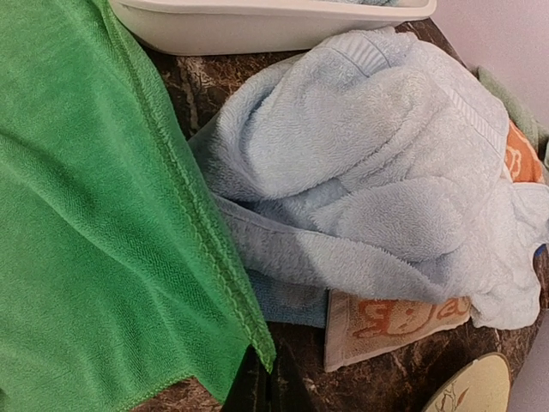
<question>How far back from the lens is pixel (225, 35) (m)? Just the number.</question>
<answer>0.157</answer>
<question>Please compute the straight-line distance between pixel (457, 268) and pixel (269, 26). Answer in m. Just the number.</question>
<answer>0.186</answer>
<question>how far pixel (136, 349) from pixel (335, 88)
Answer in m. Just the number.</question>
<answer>0.202</answer>
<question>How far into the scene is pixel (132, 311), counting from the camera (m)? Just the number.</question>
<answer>0.154</answer>
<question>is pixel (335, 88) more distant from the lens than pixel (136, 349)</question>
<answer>yes</answer>
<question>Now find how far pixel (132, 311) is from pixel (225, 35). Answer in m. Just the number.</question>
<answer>0.174</answer>
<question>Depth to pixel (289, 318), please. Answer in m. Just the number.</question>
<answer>0.171</answer>
